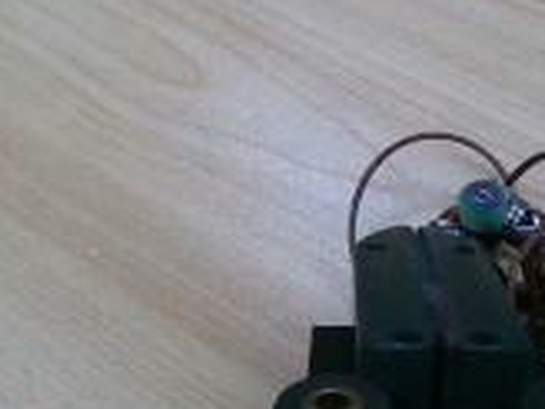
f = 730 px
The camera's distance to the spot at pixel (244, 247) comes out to 13 centimeters.
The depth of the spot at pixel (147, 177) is 14 centimeters.
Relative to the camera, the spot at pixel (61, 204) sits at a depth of 14 centimeters.
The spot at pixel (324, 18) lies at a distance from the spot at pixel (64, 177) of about 6 centimeters.
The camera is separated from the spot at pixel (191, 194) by 13 centimeters.
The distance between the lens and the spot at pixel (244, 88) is 15 centimeters.
